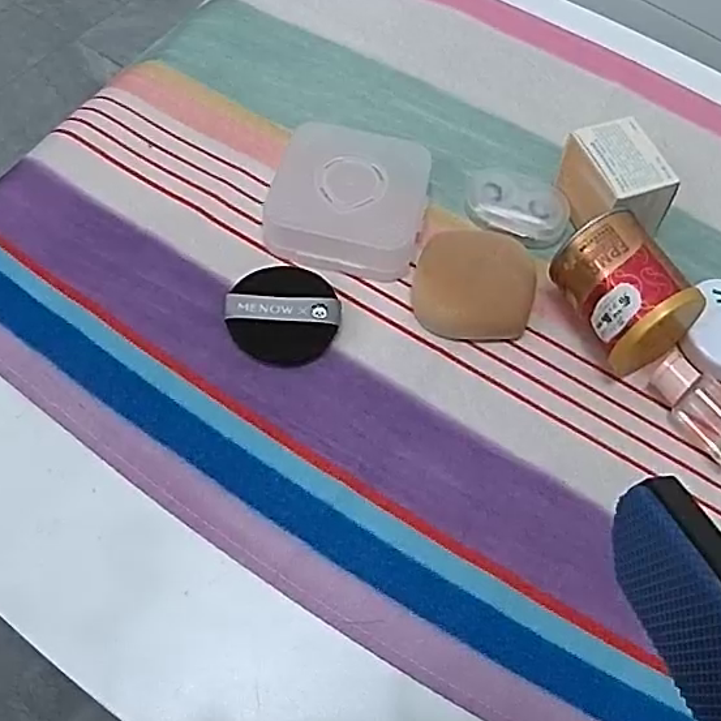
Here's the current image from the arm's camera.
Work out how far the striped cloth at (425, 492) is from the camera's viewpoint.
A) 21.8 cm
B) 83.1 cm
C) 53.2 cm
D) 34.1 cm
D)
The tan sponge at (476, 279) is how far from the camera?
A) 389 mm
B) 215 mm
A)
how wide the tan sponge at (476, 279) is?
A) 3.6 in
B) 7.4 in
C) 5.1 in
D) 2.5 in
D)
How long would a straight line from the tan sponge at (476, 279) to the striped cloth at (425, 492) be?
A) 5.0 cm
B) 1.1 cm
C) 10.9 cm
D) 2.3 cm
C)
